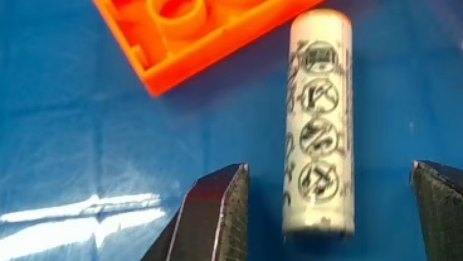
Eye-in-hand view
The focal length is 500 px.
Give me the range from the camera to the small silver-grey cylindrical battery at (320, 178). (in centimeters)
9.9
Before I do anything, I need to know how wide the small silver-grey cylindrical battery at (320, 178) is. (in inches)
0.5
